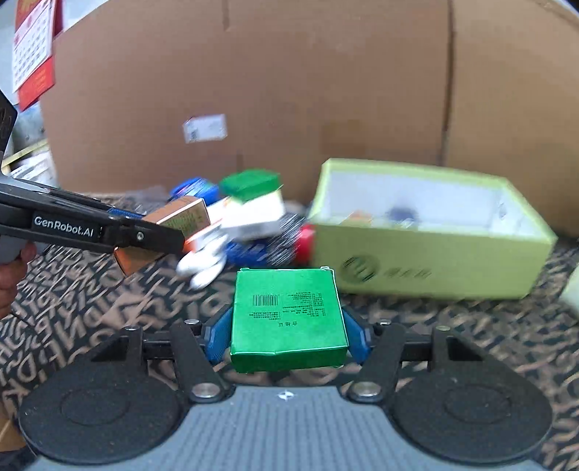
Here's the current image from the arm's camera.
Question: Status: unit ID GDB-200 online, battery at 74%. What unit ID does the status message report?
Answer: GDB-200

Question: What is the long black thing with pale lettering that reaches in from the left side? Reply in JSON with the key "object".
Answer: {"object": "handheld gripper tool"}

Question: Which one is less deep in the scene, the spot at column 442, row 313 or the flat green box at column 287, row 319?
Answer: The flat green box at column 287, row 319.

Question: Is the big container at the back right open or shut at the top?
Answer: It is open at the top.

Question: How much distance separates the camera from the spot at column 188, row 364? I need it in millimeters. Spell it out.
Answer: Sixty-four millimetres.

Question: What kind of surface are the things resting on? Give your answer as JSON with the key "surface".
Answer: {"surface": "table with a dark patterned cloth"}

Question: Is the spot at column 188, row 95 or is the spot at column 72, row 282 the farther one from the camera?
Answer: The spot at column 188, row 95.

